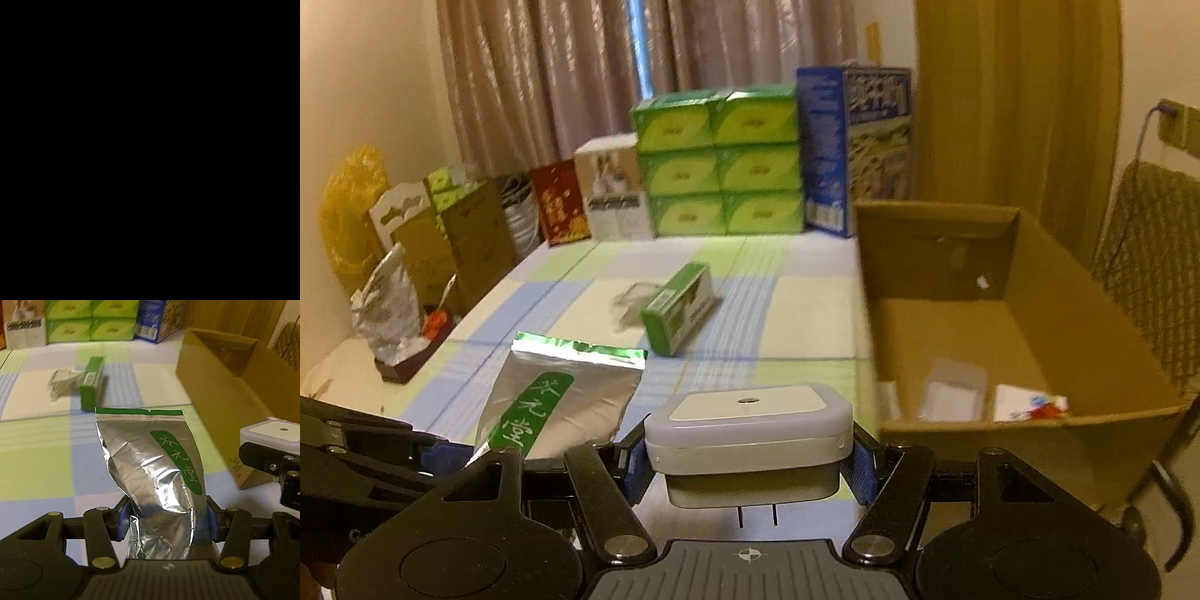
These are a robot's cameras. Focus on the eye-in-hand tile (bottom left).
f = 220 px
- So how much further back is the spot at (151,361) than the checked tablecloth located at (25,446), then?
- About 223 millimetres.
- So how much further back is the spot at (23,422) than the crinkled silver foil pouch located at (148,462), then?
- About 219 millimetres.
- So how much further back is the spot at (172,379) than the spot at (230,398), then?
- About 192 millimetres.
- So how much further back is the spot at (124,330) than the spot at (79,535), then?
- About 484 millimetres.
